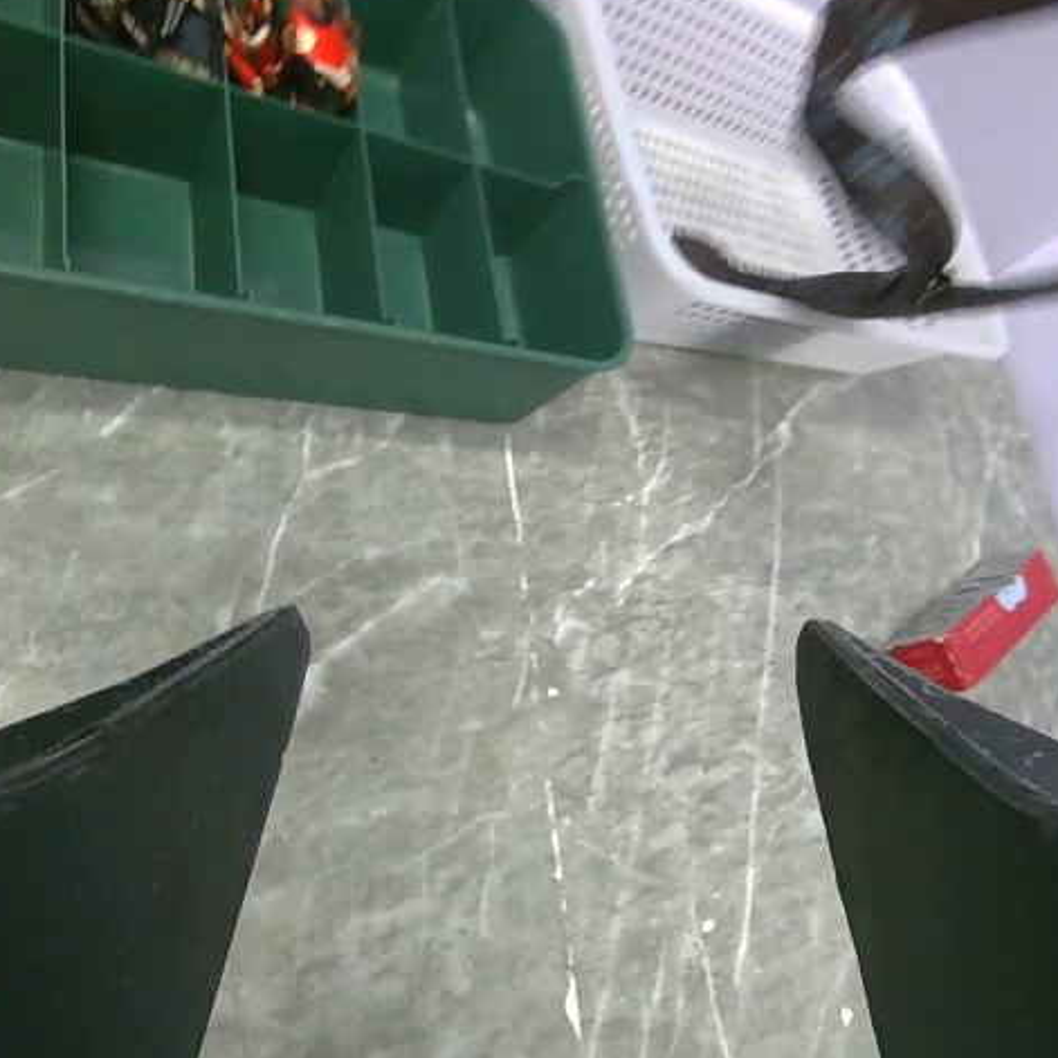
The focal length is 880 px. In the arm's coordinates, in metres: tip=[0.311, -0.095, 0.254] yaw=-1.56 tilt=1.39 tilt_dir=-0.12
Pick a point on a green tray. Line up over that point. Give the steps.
Green tray: at (86, 210)
Spot straight below the gripper: (198, 813)
Offset right in the picture ≈ -0.098 m
Offset up in the picture ≈ 0.238 m
Picture right, in the arm's axes = (cos(yaw), sin(yaw)) = (cos(-1.56), sin(-1.56)) = (0.011, -1.000)
Picture up, in the arm's axes = (-sin(yaw), cos(yaw)) = (1.000, 0.011)
Move = offset right × picture right + offset up × picture up = -0.098 × (0.011, -1.000) + 0.238 × (1.000, 0.011) = (0.237, 0.101) m
New position = tip + move = (0.311, -0.095) + (0.237, 0.101) = (0.548, 0.006) m
Length of the move = √(0.237² + 0.101²) = 0.258 m
Already lined up (within 0.02 m)? 0.258 ≥ 0.02, so no
